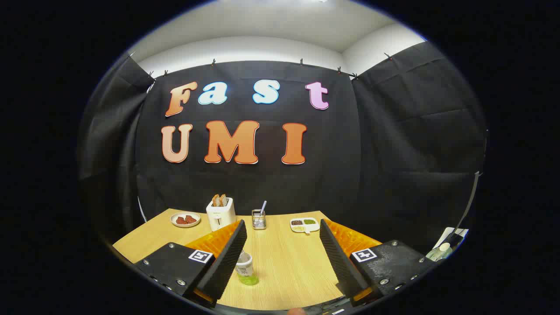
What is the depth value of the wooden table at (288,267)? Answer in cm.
I'd estimate 37.0 cm.
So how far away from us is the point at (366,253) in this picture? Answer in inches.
That's 2.4 in.
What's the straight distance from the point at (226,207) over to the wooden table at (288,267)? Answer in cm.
It's about 41.8 cm.
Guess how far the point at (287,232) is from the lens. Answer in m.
That's 0.652 m.
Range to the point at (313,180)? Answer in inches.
I'd say 36.8 in.
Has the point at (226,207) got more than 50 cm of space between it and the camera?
Yep.
